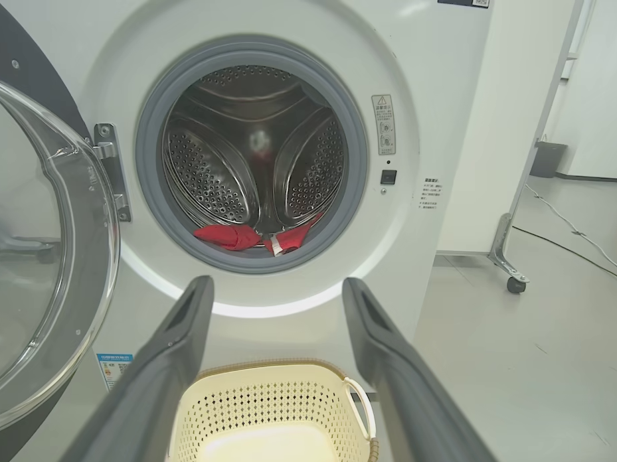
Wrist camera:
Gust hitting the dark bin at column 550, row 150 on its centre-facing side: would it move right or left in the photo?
Right
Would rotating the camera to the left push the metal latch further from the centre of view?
No
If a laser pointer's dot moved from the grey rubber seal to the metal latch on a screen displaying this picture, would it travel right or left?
Left
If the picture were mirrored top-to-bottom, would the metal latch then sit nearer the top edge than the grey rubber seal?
Yes
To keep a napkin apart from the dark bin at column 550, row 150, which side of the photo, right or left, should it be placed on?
Left
